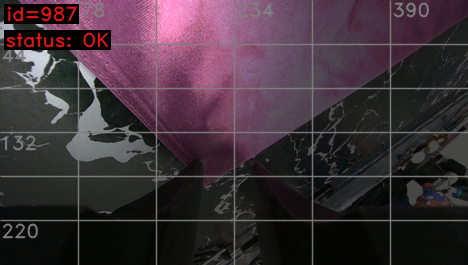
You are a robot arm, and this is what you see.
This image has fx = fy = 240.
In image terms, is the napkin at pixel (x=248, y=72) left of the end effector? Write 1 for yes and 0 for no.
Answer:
0
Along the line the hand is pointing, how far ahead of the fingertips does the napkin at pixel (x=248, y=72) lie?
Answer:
0.018 meters
